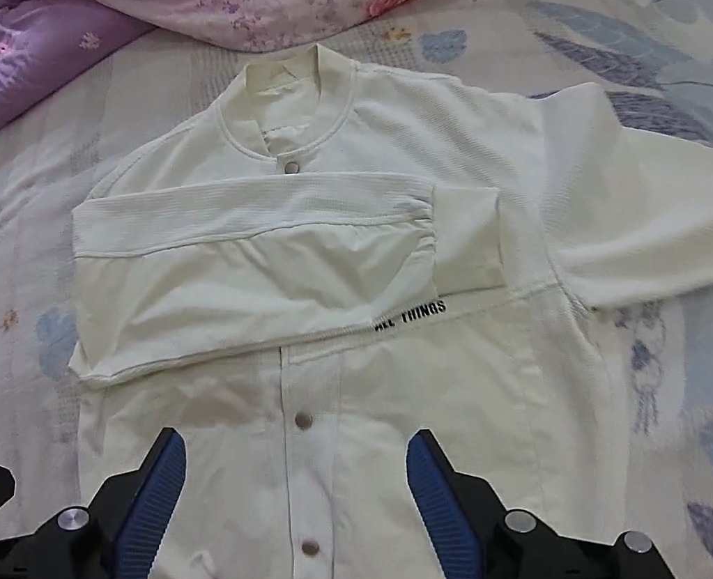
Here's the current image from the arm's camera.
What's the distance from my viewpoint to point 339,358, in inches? 14.5 inches
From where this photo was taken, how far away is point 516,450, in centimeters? 32.6 centimeters
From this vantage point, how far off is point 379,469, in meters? 0.337 meters
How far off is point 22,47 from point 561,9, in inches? 35.6 inches
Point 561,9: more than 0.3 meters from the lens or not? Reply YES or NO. YES
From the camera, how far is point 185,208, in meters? 0.437 meters
